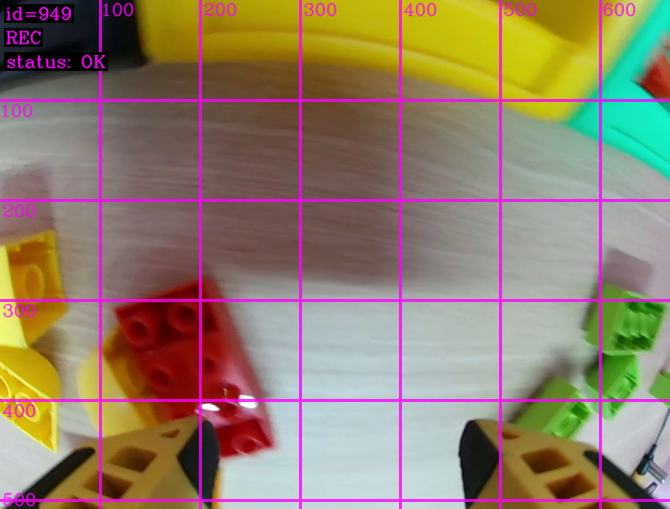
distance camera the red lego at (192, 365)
9.4 cm

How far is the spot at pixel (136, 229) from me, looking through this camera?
10.5 cm

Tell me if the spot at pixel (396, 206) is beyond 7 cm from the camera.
Yes

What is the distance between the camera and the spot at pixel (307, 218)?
11.5 cm

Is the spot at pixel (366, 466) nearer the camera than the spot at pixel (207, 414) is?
No

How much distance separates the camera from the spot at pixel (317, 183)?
11.3 cm

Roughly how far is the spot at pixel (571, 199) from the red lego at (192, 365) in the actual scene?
16.0 cm

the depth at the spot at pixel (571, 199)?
13.3 cm

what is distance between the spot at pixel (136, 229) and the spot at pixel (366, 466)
13.5 cm

